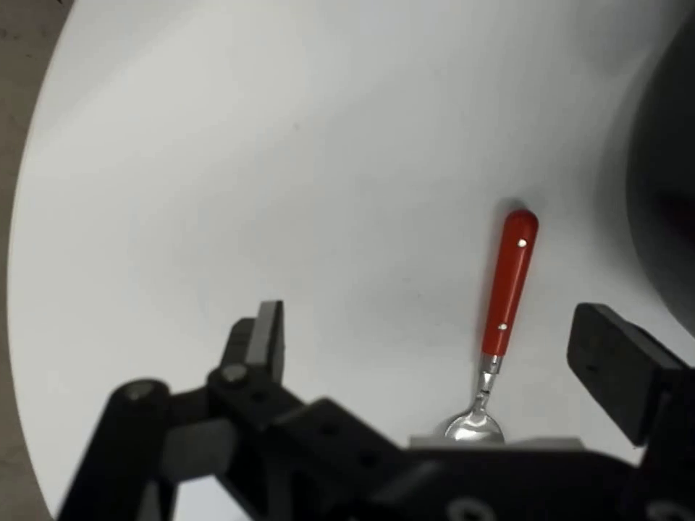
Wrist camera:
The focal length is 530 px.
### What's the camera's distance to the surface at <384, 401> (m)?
0.33 metres, roughly.

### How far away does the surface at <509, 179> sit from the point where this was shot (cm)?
Somewhere near 29 centimetres.

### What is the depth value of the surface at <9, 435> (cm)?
124 centimetres, roughly.

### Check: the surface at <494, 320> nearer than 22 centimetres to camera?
no

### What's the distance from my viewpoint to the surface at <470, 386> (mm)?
It's about 333 millimetres away.

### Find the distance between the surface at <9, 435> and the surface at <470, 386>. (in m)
Around 1.32 metres, point to point.

